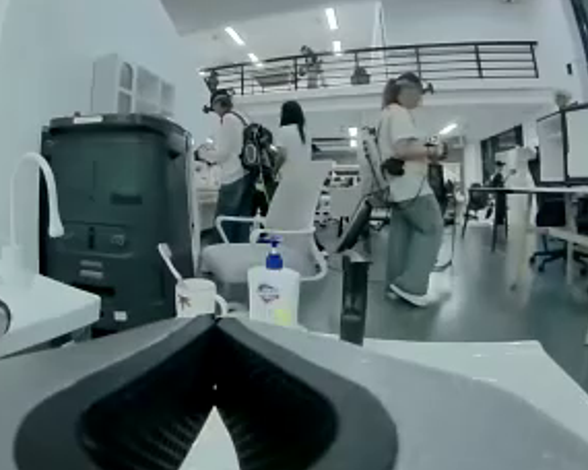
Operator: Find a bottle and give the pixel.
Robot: x=271, y=295
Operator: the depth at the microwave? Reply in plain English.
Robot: The camera can't see the microwave from here.
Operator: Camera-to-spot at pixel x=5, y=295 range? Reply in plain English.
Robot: It's 0.521 meters away.
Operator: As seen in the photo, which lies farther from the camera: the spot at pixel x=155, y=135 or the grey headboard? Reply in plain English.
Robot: I can't tell, because I don't see any grey headboard.
